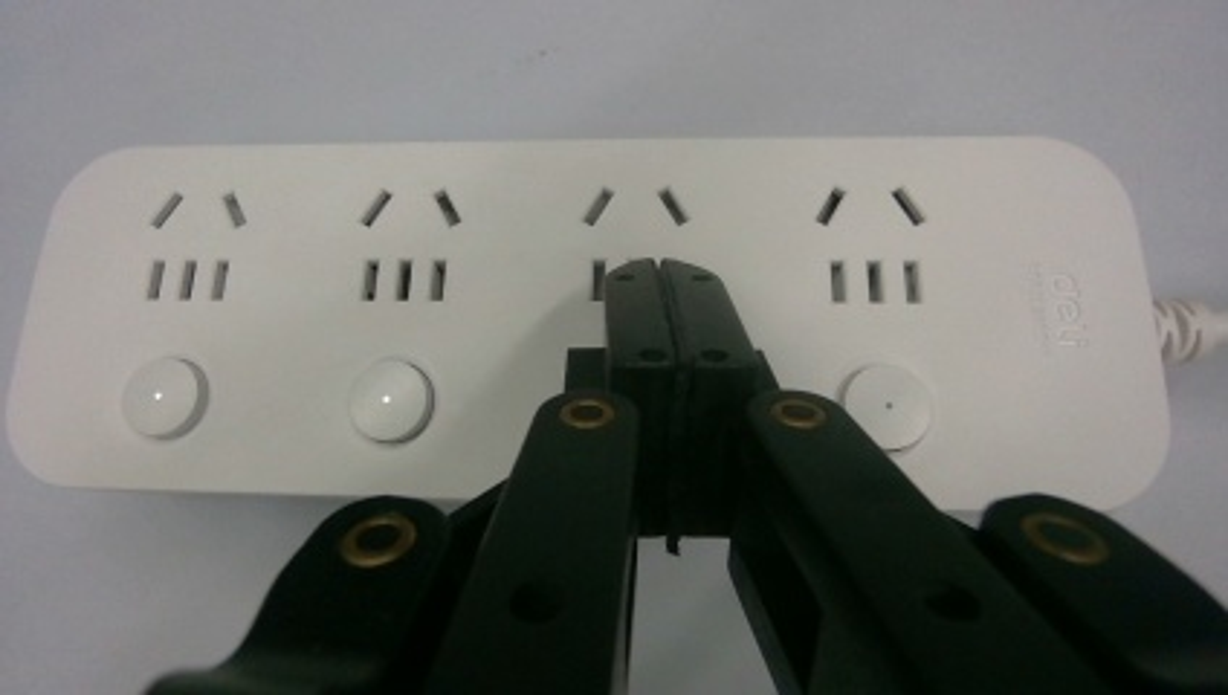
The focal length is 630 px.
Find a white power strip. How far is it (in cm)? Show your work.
Location: (314, 308)
Edge pixels: (27, 324), (1154, 324)
Size in the image = 1154 − 27 = 1127 px
True size ≈ 20.5 cm
Distance = focal length × true size / size in the image = 630 × 20.5 / 1127 = 11.5 cm
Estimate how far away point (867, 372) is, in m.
0.108
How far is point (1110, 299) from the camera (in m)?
0.109
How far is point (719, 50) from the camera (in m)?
0.160
